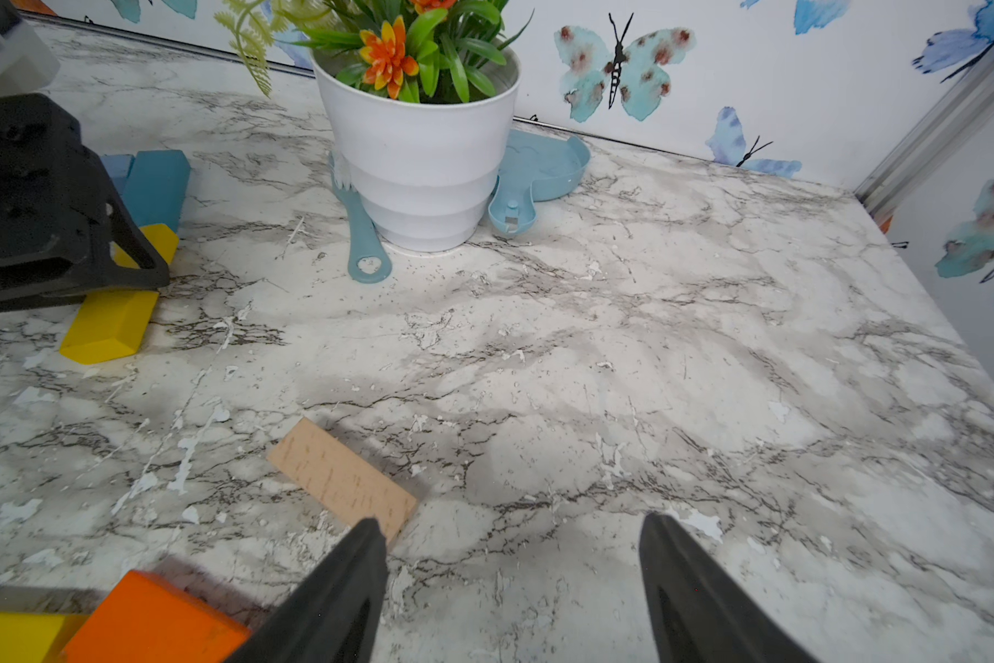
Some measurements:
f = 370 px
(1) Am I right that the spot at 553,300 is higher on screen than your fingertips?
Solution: Yes.
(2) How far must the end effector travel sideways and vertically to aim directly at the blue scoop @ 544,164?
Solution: 3.9 centimeters right and 5.8 centimeters up to line up with the blue scoop @ 544,164.
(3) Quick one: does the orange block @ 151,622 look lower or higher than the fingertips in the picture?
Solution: In the picture, the orange block @ 151,622 appears lower than the fingertips.
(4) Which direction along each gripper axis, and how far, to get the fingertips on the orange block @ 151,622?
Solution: That's 13.9 centimeters left, 7.2 centimeters down and 1.8 centimeters forward.
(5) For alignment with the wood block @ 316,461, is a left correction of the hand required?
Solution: yes
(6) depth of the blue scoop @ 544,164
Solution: Approximately 39.3 centimeters.
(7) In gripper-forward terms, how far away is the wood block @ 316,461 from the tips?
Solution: Around 7.5 centimeters to go.
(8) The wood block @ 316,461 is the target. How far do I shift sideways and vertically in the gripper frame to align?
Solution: In the gripper's frame, pointing the fingers straight at the wood block @ 316,461 calls for a shift of 9.5 centimeters left and 5.0 centimeters down.
